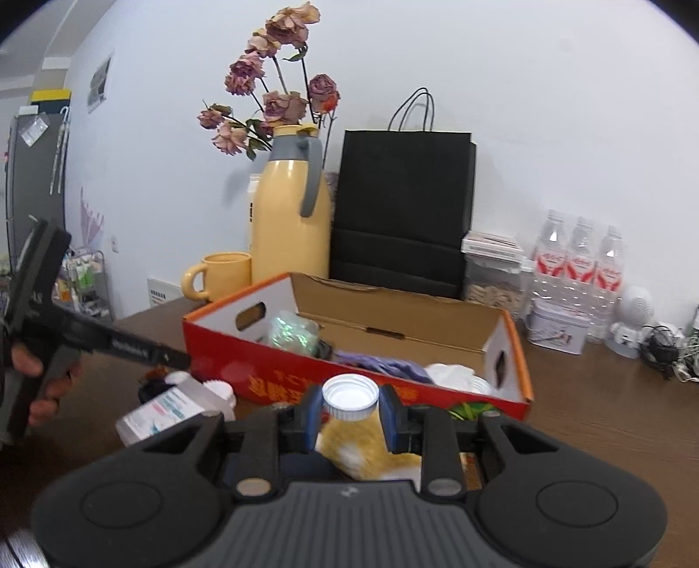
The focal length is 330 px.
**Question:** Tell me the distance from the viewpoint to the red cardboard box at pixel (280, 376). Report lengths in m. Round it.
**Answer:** ~0.28 m.

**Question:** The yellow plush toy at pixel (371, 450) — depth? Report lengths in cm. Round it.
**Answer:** ~20 cm.

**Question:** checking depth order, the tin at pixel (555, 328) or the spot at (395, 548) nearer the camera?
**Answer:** The spot at (395, 548).

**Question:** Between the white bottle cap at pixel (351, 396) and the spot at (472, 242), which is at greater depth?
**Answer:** The spot at (472, 242).

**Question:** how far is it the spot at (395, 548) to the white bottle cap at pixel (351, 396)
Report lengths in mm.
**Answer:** ~91 mm.

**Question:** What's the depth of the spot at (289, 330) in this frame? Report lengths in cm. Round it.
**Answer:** ~34 cm.

